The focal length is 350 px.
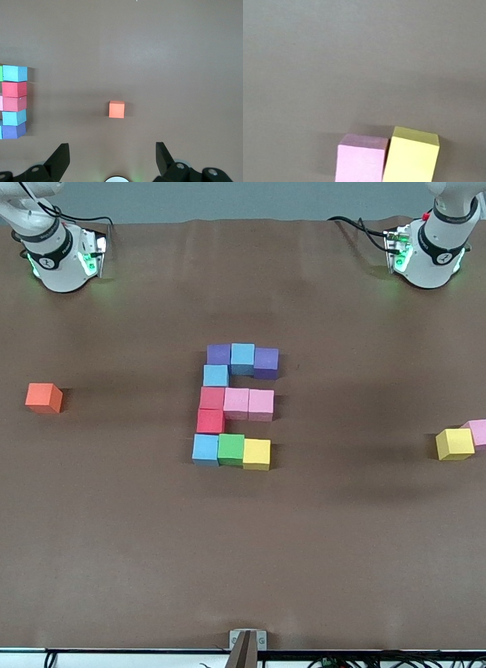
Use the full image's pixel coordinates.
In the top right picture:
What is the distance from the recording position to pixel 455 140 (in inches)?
18.57

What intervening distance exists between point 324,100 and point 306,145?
7.1 centimetres

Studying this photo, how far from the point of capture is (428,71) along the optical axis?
0.465 meters

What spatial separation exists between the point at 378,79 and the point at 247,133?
204mm

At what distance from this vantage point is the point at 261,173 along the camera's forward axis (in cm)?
52.0

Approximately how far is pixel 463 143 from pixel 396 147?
0.108 meters

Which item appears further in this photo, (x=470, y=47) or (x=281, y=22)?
(x=281, y=22)

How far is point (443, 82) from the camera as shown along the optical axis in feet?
1.522

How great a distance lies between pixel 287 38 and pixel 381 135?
0.605ft

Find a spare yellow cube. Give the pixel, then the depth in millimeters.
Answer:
(411, 158), 424 millimeters

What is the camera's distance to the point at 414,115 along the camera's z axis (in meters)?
0.476

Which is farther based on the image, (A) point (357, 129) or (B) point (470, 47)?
(A) point (357, 129)

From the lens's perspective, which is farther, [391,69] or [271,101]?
[271,101]

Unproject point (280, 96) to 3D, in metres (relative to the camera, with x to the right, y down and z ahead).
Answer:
(-0.116, 0.009, 0.500)

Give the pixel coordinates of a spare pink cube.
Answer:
(362, 166)

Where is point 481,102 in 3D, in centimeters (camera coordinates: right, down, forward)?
(16.1, 1.6, 46.0)

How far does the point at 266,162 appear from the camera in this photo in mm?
516

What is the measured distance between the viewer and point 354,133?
1.613 feet

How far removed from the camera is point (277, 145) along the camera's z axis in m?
0.510
